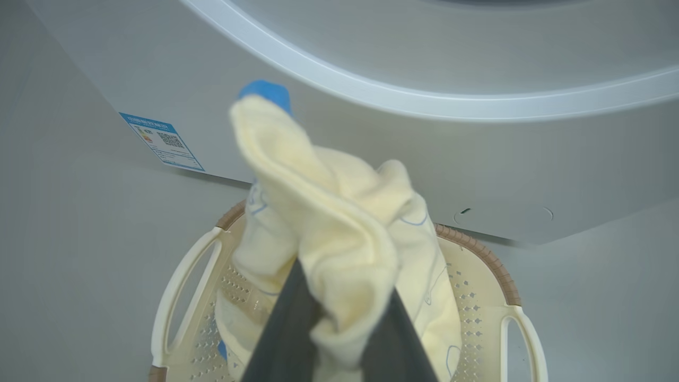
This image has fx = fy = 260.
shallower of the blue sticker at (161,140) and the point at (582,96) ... The point at (582,96).
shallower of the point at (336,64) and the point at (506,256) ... The point at (336,64).
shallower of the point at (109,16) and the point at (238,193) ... The point at (109,16).
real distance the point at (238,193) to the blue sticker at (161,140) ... 0.124 meters.
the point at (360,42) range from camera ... 0.184 meters.
